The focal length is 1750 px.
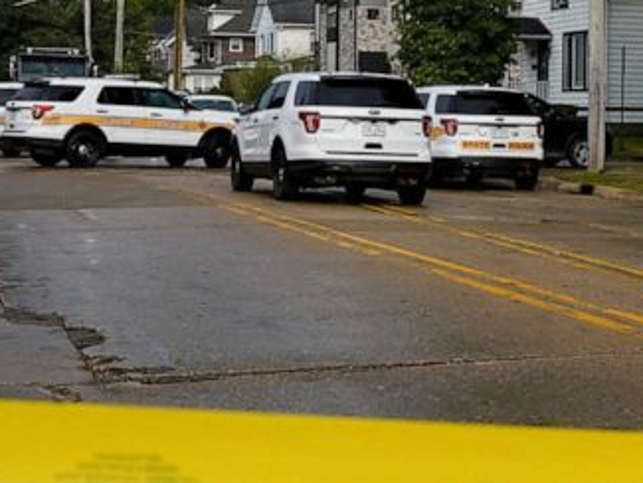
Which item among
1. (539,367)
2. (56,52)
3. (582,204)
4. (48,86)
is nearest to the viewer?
(539,367)

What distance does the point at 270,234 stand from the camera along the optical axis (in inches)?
711

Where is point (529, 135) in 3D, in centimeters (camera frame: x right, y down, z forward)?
(355, -181, 2966)

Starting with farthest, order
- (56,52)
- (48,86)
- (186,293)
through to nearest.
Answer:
(56,52) → (48,86) → (186,293)

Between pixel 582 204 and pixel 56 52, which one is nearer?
pixel 582 204

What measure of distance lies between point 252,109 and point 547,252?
1113 centimetres

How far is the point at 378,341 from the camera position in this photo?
33.5 ft

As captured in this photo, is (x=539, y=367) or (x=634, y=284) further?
(x=634, y=284)

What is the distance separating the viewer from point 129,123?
37.5 meters

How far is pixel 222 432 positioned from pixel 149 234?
15.6 m

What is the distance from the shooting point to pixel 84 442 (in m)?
2.62

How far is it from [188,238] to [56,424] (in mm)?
14952

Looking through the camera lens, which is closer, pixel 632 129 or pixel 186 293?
pixel 186 293

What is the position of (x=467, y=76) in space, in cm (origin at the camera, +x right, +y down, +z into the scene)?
(389, -439, 4629)

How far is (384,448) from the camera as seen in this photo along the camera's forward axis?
263 cm

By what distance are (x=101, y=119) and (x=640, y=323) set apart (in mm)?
27324

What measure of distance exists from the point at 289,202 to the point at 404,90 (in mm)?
2207

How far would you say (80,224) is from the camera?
1961 cm

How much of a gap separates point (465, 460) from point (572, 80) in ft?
187

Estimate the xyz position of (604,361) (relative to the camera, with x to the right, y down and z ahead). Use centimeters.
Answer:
(153, 65, 936)

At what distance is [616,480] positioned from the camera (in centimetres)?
256

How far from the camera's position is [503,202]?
25.6m

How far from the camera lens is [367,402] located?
8.02 m
